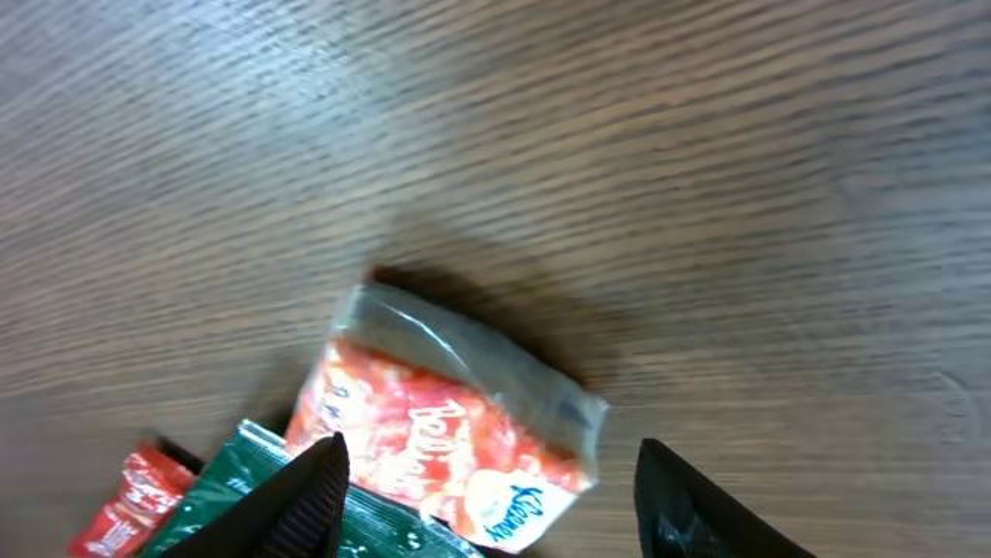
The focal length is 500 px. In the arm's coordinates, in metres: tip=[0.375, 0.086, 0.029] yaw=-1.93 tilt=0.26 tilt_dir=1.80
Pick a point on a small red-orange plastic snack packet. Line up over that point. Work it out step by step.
Small red-orange plastic snack packet: at (457, 427)
Spot straight below the gripper: (516, 366)
Error right in the image: about -0.010 m
Error up in the image: about -0.009 m
Image right, in the arm's axes = (cos(yaw), sin(yaw)) = (cos(-1.93), sin(-1.93)) = (-0.352, -0.936)
Image up, in the arm's axes = (-sin(yaw), cos(yaw)) = (0.936, -0.352)
Move = error right * image right + error up * image up = -0.010 * (-0.352, -0.936) + (-0.009) * (0.936, -0.352) = (-0.005, 0.013) m
New position = tip + move = (0.375, 0.086) + (-0.005, 0.013) = (0.370, 0.099) m
Length of the move = sqrt((-0.005)^2 + 0.013^2) = 0.014 m
Lined up before moving (within 0.02 m)? 0.014 < 0.02, so yes
